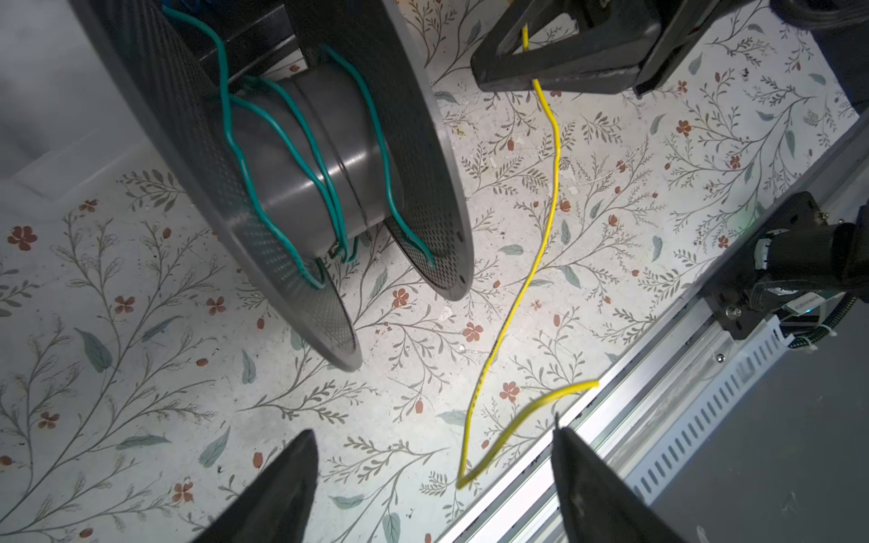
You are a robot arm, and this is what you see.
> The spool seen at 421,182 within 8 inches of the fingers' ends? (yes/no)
yes
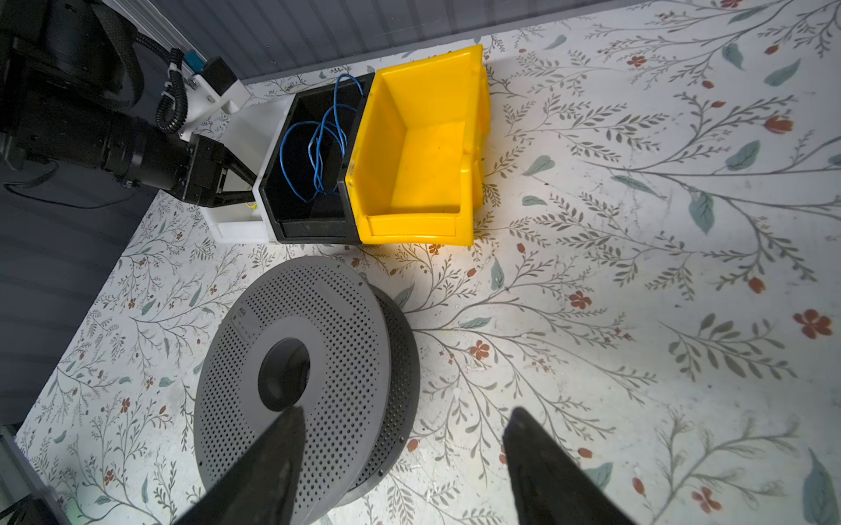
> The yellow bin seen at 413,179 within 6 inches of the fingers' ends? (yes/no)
no
